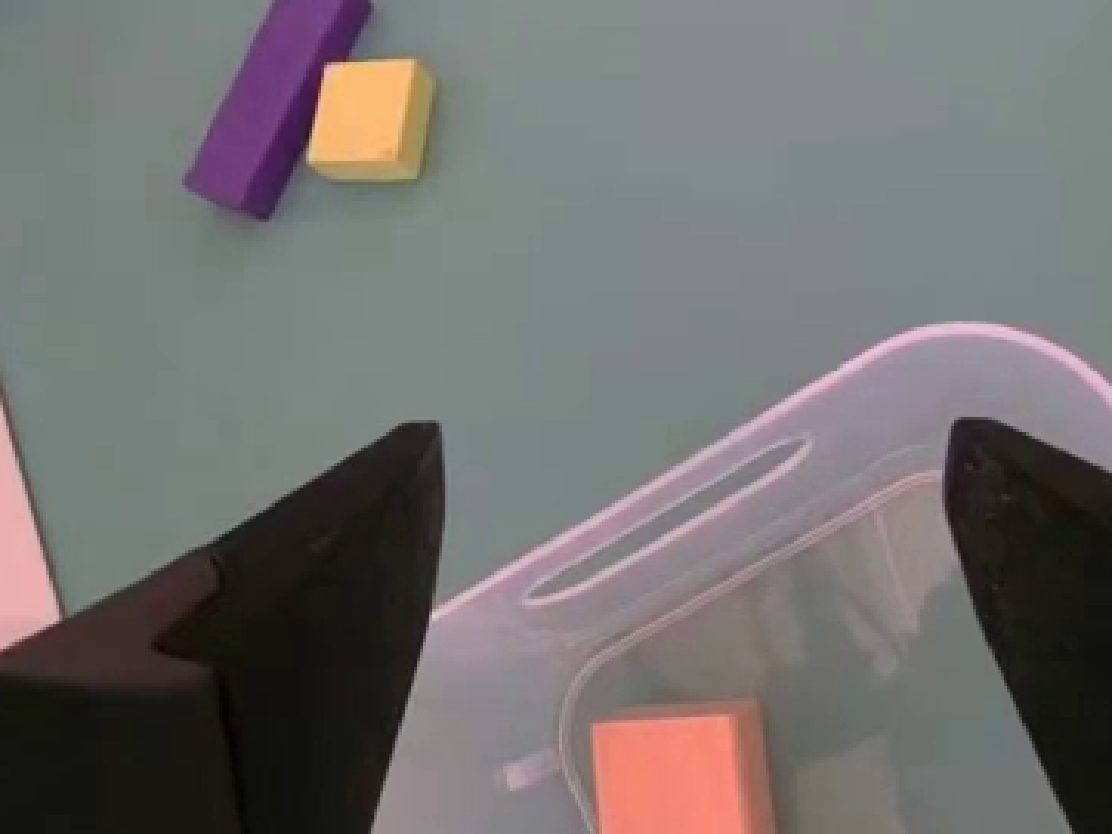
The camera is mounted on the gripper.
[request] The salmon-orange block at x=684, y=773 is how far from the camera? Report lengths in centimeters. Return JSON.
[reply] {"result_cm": 19.1}
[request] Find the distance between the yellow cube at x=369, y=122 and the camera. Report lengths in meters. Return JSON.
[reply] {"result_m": 0.283}
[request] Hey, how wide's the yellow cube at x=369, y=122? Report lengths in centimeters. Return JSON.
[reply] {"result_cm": 3.2}
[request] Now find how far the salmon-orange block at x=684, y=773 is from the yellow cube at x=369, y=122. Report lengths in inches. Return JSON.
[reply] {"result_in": 7.3}
